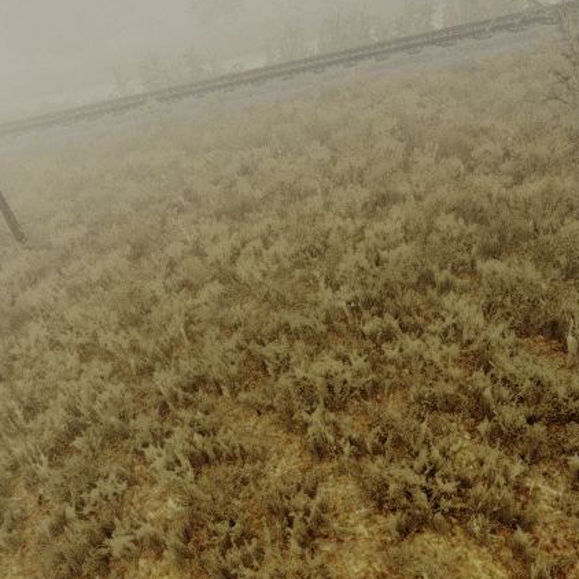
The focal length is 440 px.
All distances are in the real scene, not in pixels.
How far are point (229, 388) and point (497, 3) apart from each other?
1967 cm

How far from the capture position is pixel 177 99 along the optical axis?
50.4 feet

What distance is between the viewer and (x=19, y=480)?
4076mm

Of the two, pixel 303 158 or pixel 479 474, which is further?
pixel 303 158

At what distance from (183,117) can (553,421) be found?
44.2ft

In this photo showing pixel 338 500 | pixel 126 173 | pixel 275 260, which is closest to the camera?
pixel 338 500

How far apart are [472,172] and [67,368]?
7311mm

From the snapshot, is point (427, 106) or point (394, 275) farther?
point (427, 106)

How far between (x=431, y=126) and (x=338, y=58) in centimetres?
684

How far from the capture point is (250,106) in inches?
545

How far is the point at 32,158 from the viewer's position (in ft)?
44.7

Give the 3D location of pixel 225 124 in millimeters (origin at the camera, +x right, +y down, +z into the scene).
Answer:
(-1946, -4869, 13361)

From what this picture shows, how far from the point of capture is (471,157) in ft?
26.6

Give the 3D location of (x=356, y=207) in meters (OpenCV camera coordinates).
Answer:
(1.00, -1.24, 6.98)

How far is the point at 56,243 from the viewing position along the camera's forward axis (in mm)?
7482

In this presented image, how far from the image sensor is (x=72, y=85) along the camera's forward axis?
101 ft

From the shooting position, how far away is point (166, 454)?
382 cm

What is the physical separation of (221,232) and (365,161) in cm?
302

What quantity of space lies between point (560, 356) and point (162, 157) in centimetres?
908

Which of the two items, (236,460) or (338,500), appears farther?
(236,460)

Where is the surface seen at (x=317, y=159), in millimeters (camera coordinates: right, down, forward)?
(531, -2581, 9136)

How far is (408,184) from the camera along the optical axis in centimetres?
752

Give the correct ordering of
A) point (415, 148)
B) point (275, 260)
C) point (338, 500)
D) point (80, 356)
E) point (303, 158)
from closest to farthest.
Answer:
point (338, 500) < point (80, 356) < point (275, 260) < point (415, 148) < point (303, 158)
